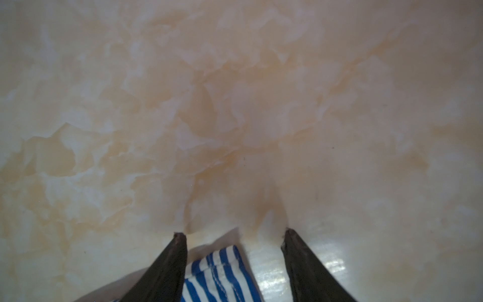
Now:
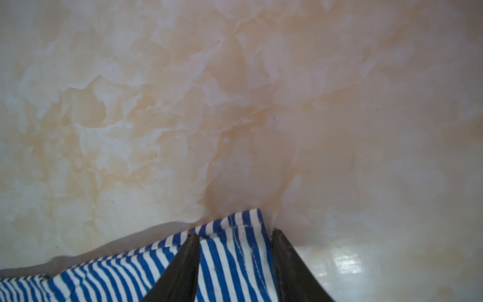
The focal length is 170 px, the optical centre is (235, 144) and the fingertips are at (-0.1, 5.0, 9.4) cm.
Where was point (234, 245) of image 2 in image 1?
[215, 284]
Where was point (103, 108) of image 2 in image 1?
[71, 156]
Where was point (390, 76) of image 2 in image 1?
[340, 119]
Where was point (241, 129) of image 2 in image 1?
[215, 171]
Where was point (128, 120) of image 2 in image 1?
[100, 167]
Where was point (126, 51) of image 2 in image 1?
[95, 99]
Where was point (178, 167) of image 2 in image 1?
[154, 211]
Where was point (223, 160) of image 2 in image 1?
[199, 200]
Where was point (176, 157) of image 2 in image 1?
[152, 201]
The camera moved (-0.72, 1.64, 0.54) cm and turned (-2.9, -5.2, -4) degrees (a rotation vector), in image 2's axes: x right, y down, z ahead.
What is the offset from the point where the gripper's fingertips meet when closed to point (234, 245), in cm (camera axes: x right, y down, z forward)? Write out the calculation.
Same point in image 1: (215, 284)
Lens distortion: small
Corrected for the turn = (215, 284) rotated by (2.9, 5.2, 4) degrees = (222, 268)
Shift in y = 268 - 245 = 23 px
Pixels from centre = 268 - 144 = 124 px
Depth = (focal length × move down - pixels from centre × move ahead) / shift = (170 × 1.64 - 124 × 0.54) / 23 = (278.8 - 66.96) / 23 = 211.84 / 23 = 9.2 cm
Right of the camera ≈ 0.0 cm
Down from the camera ≈ 5.2 cm
Offset = (right, down, depth) - fingertips = (0.0, 5.2, 9.2) - (-0.1, 5.0, 9.4) = (0.1, 0.2, -0.2) cm
Between the fingers? yes
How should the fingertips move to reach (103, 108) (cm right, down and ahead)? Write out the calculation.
Same point in image 1: (71, 156)
Lens distortion: small, but non-square pixels can throw off triangulation
Depth ≈ 10.9 cm
Right of the camera ≈ -8.5 cm
Down from the camera ≈ -2.1 cm
Offset = (right, down, depth) - fingertips = (-8.5, -2.1, 10.9) - (-0.1, 5.0, 9.4) = (-8.4, -7.1, 1.5) cm
Between the fingers? no
